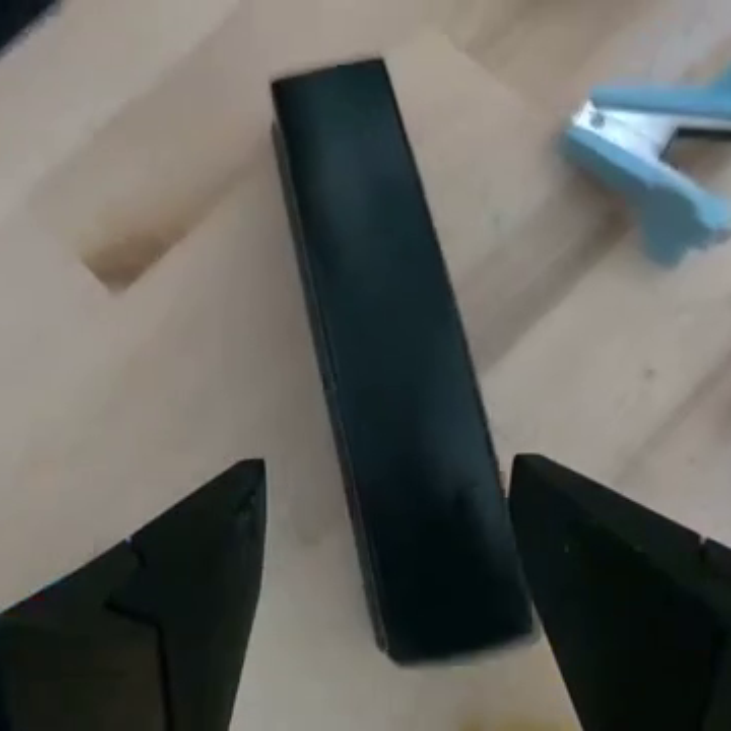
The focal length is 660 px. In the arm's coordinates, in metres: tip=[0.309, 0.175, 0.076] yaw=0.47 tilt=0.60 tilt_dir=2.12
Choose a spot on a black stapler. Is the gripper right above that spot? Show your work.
Black stapler: pixel (394, 356)
Spot straight below the gripper: (383, 488)
Offset right in the image: about 0.003 m
Offset up in the image: about 0.028 m
Image right, in the arm's axes = (cos(yaw), sin(yaw)) = (cos(0.47), sin(0.47)) = (0.892, 0.453)
Image up, in the arm's axes = (-sin(yaw), cos(yaw)) = (-0.453, 0.892)
Move = offset right * image right + offset up * image up = 0.003 * (0.892, 0.453) + 0.028 * (-0.453, 0.892) = (-0.010, 0.026) m
Goal = tip + move = (0.309, 0.175) + (-0.010, 0.026) = (0.299, 0.201) m
Length of the move = sqrt((-0.010)^2 + 0.026^2) = 0.028 m
Lined up (within 0.02 m)? 0.028 >= 0.02, so no
